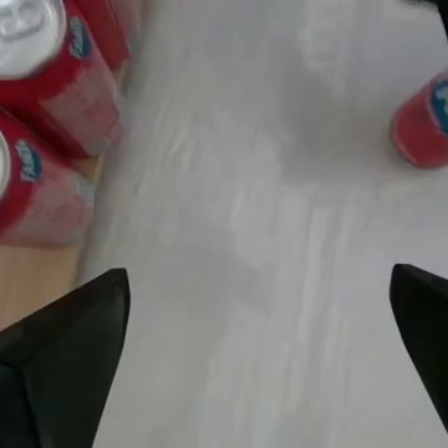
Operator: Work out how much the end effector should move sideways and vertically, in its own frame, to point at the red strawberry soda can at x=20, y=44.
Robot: 9.7 cm to the left; 6.7 cm up
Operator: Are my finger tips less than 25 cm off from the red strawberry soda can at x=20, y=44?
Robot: Yep
